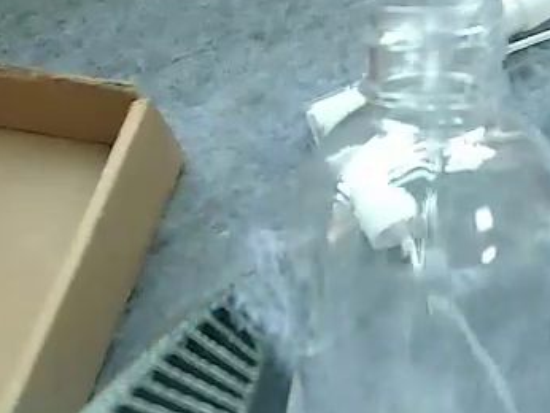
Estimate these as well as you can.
closer: pixel 334,59 or pixel 104,205 ... pixel 104,205
distance camera to pixel 271,169 (inches) ... 10.6
viewer distance to pixel 209,153 (inches) ... 11.0
deeper object, pixel 546,118 vs pixel 205,11 ... pixel 205,11
camera range to pixel 205,259 (inches) ... 10.2
pixel 205,259 distance from pixel 546,118 (inches) ... 5.2
